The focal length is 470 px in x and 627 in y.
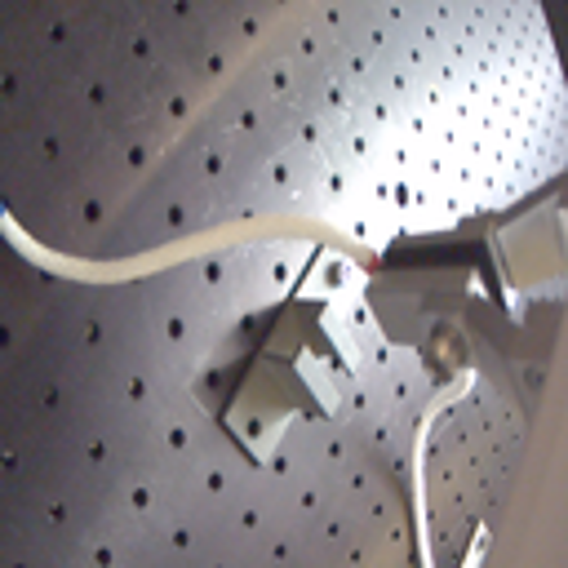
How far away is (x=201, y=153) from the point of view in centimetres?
19.1

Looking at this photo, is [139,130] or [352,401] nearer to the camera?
[139,130]

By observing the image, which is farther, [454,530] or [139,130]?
[454,530]

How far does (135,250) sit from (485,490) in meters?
0.30

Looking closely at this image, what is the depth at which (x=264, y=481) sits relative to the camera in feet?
0.70

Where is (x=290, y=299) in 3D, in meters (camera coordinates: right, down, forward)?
(0.001, 0.004, 0.217)

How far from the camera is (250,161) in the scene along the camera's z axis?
20.5 cm

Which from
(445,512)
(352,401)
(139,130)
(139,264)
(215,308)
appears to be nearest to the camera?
(139,264)

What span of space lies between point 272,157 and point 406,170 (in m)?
0.09

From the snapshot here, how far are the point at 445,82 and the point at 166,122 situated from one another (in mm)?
196

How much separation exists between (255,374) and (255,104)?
0.300 ft

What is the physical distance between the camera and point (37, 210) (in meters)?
0.15

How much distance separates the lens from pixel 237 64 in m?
0.20

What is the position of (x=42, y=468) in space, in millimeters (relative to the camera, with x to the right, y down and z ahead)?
(-93, 51, 155)

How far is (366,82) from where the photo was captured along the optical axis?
24.6 centimetres

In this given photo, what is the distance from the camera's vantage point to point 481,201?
0.32m

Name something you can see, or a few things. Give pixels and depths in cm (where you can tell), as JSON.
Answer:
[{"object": "cable", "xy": [201, 250]}, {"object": "fixture", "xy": [290, 374], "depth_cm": 19.5}]

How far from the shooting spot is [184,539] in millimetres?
192
